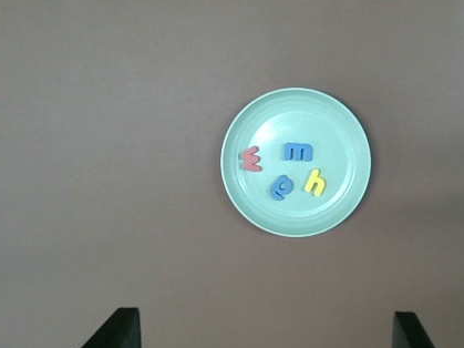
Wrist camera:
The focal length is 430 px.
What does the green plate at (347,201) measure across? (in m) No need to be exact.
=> I'd estimate 0.20 m.
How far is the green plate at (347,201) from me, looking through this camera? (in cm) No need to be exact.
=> It's about 58 cm away.
